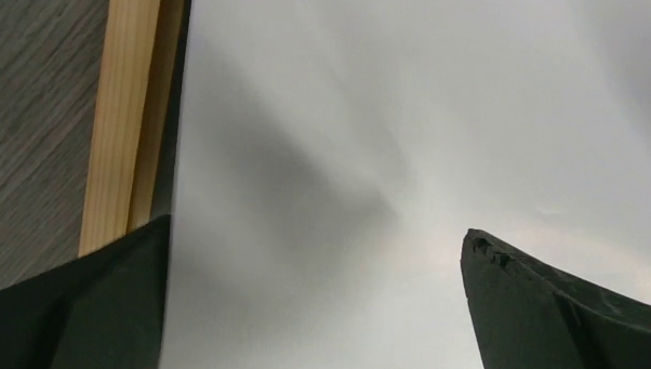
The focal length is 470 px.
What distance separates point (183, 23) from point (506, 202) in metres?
0.158

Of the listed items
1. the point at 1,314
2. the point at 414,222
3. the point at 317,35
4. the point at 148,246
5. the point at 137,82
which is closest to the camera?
the point at 1,314

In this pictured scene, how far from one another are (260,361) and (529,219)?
0.143 metres

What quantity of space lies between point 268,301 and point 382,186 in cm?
7.2

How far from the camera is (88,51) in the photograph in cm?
16.7

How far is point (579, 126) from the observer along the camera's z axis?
0.689 feet

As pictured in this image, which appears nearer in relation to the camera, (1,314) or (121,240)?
(1,314)

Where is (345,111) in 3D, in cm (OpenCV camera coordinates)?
(0.8, -2.9, 18.9)

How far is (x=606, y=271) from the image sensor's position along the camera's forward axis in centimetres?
23.8

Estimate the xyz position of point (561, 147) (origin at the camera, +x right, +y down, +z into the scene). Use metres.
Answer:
(0.109, -0.017, 0.212)

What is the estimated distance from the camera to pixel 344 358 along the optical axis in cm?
22.6

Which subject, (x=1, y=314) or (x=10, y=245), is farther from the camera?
(x=10, y=245)

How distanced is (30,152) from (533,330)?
0.577 ft

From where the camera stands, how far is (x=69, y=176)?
179 mm

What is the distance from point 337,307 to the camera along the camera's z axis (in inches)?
8.51

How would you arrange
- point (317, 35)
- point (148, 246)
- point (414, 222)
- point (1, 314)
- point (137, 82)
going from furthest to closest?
point (414, 222) > point (317, 35) > point (137, 82) > point (148, 246) > point (1, 314)

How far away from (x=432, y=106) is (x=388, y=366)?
0.423ft

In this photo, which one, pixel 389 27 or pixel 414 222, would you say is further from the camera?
pixel 414 222

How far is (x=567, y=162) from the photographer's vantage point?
0.704ft

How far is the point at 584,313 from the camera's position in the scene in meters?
0.079

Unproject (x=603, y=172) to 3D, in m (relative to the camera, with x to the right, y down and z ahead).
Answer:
(0.134, -0.006, 0.220)

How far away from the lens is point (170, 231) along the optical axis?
0.447ft

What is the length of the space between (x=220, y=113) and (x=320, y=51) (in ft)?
0.149
